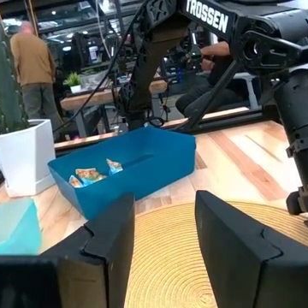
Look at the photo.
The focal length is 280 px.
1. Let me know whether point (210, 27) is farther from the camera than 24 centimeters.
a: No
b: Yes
b
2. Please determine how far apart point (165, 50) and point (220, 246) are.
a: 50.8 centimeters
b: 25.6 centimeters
a
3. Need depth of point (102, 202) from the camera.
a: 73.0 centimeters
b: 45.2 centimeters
b
